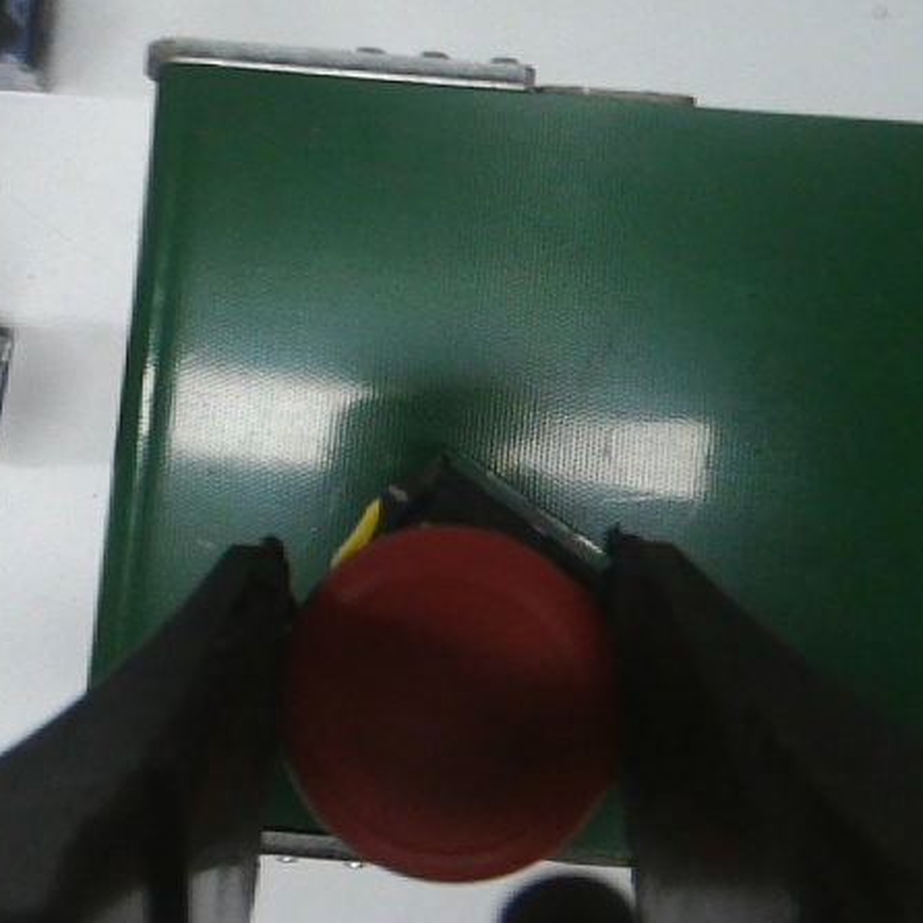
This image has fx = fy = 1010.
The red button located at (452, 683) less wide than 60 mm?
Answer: Yes
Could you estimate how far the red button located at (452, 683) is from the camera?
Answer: 0.114 m
